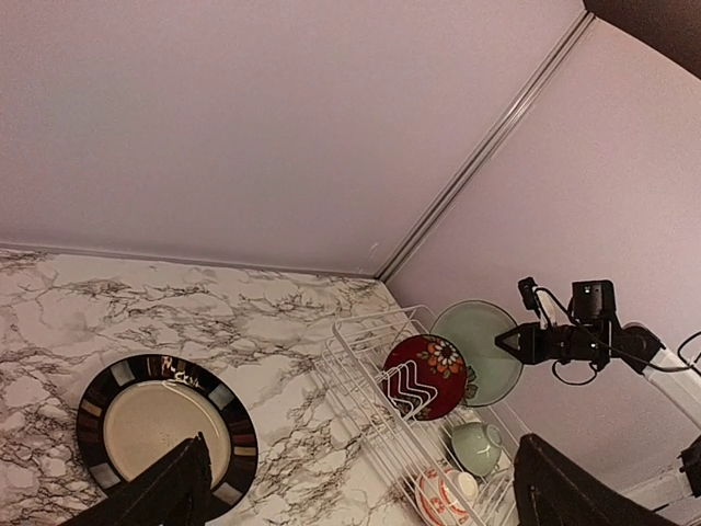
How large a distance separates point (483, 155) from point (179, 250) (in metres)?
0.736

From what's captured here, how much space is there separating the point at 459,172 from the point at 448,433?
2.045 feet

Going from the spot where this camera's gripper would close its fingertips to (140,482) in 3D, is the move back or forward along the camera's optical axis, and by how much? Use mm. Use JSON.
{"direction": "back", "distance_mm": 28}

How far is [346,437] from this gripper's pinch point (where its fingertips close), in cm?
49.8

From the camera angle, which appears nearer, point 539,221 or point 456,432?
point 456,432

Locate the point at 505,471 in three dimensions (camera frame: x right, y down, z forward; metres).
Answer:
(0.328, 0.447, 0.695)

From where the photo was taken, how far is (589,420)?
65.7 centimetres

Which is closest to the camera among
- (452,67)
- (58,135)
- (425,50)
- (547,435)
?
(58,135)

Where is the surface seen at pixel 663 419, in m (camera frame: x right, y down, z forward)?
(0.638, 0.311, 0.546)

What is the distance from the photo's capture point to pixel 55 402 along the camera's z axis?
1.016 ft

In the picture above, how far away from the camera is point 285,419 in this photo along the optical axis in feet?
1.662

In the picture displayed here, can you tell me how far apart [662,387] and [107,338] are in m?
0.786

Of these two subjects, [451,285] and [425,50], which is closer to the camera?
[425,50]

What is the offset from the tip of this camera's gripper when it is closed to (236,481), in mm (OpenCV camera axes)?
(-143, 193, 274)

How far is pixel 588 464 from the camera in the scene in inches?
25.19

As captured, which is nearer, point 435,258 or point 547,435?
point 547,435

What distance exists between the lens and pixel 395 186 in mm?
825

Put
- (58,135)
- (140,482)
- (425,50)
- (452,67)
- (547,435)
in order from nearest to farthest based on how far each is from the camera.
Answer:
(140,482)
(58,135)
(425,50)
(452,67)
(547,435)

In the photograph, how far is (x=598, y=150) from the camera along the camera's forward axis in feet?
2.255

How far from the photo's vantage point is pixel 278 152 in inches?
23.57

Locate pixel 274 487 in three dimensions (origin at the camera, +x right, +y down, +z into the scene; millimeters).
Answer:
(-107, 277, 411)

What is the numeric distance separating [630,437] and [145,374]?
903mm

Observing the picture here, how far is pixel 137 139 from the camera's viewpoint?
0.443 meters

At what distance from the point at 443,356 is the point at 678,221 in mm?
579

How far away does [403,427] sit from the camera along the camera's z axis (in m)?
0.580

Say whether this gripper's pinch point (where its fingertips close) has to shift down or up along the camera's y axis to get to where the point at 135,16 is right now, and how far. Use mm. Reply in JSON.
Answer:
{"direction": "up", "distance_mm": 364}

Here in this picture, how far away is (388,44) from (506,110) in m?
0.422
